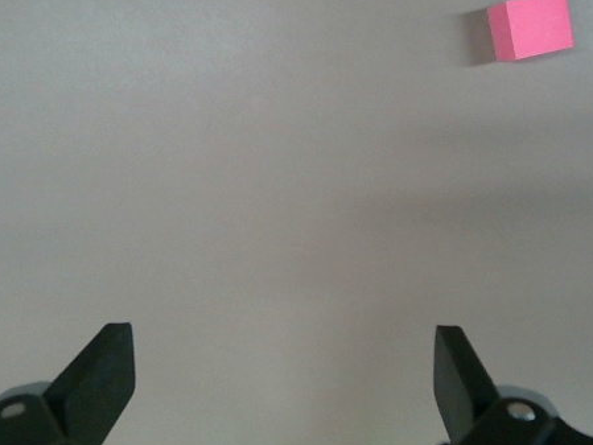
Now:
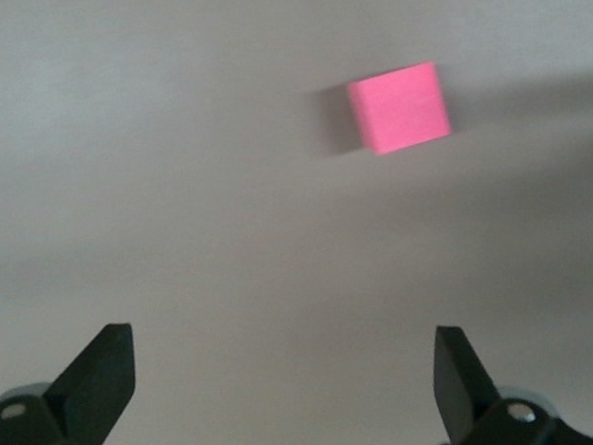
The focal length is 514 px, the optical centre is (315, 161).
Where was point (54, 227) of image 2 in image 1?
[247, 108]
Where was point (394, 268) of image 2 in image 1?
[508, 162]
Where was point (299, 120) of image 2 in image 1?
[444, 35]
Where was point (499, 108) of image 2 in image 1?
out of view
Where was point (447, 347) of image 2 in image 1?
on the gripper
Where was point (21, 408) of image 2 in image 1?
on the gripper
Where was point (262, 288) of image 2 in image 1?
[401, 169]
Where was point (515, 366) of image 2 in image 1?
out of view
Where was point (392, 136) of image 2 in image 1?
[527, 45]
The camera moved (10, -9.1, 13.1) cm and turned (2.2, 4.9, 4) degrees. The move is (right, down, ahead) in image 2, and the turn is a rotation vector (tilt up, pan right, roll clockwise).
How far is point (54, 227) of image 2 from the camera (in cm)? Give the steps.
Match in image 1: (247, 108)
Lens distortion: small
Without the rotation = (247, 108) rotated by (-2.2, -4.9, -4) degrees = (199, 134)
Shift in x = 199 - 54 = 145 px
Pixels from centre = 199 - 315 = -116 px
Depth = (focal length × move right - pixels from centre × move ahead) / shift = (514 × 10 - (-116) × 13.1) / 145 = (5140 - (-1519.6)) / 145 = 6659.6 / 145 = 45.9 cm
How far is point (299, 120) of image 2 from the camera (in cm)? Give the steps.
Match in image 1: (444, 35)
Lens distortion: small
Without the rotation = (444, 35) rotated by (-2.2, -4.9, -4) degrees = (389, 51)
Shift in x = 389 - 299 = 90 px
Pixels from centre = 389 - 315 = 74 px
Depth = (focal length × move right - pixels from centre × move ahead) / shift = (514 × 10 - 74 × 13.1) / 90 = (5140 - 969.4) / 90 = 4170.6 / 90 = 46.3 cm
